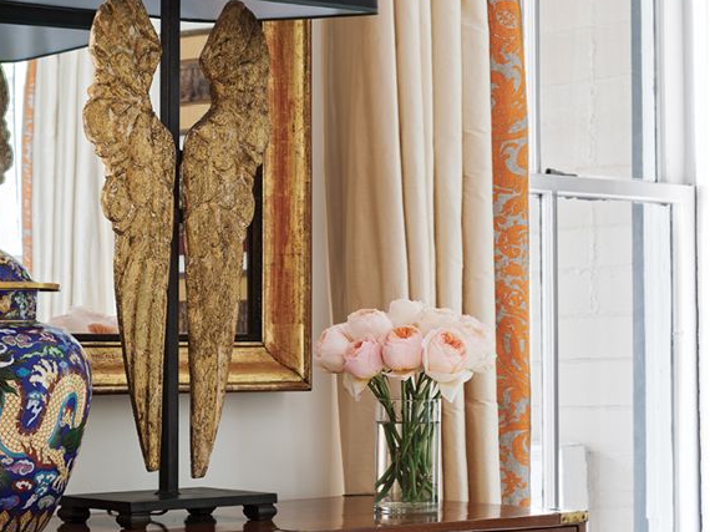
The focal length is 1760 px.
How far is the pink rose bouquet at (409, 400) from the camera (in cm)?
254.1
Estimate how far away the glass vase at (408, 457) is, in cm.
253.9
